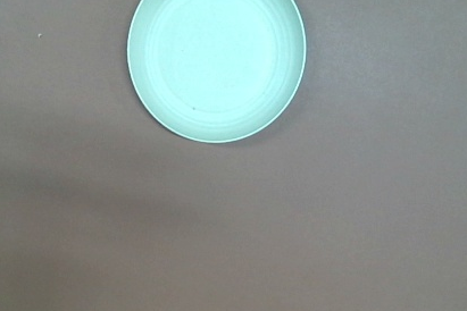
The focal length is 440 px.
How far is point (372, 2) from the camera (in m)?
0.55
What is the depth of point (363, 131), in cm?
59.2
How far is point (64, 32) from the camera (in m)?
0.57
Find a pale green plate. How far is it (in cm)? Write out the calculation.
Location: (217, 31)
Edges: (127, 49), (305, 49)
Size in the image = 305 − 127 = 178 px
Physical size ≈ 22.7 cm
Distance from the camera = focal length × physical size / size in the image = 440 × 22.7 / 178 = 56.1 cm
